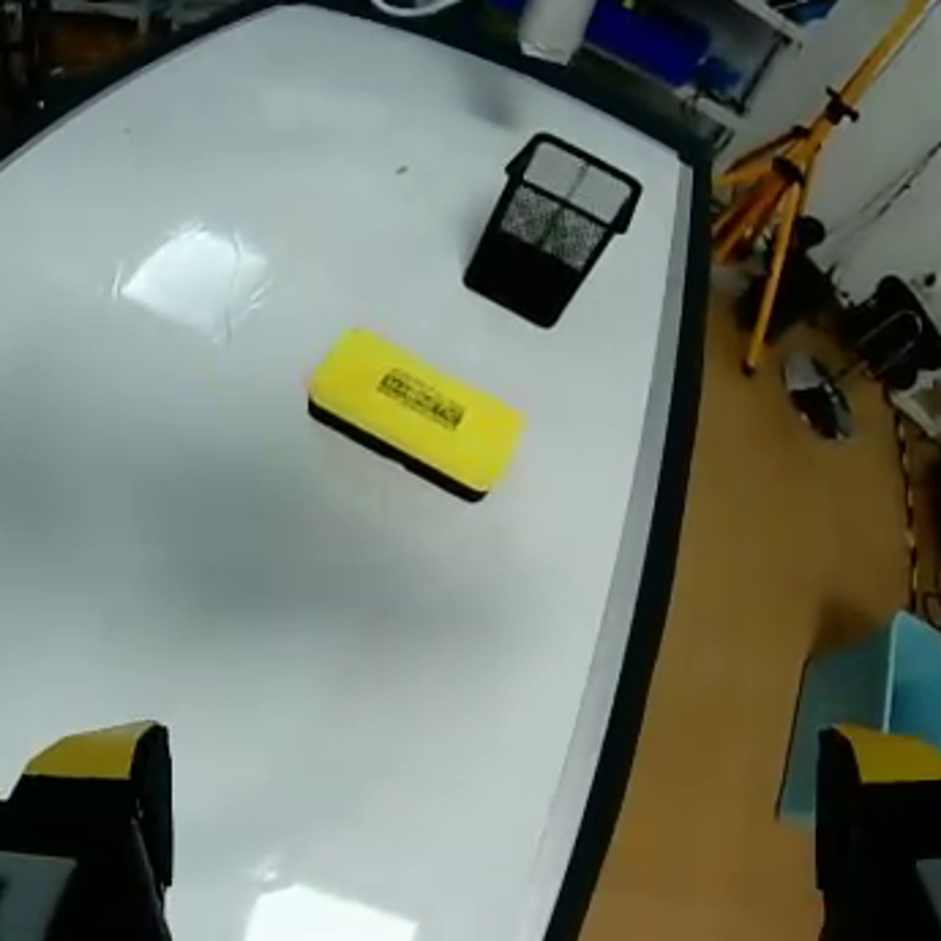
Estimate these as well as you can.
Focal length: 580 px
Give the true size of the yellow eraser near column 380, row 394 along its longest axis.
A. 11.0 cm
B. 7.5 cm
A. 11.0 cm

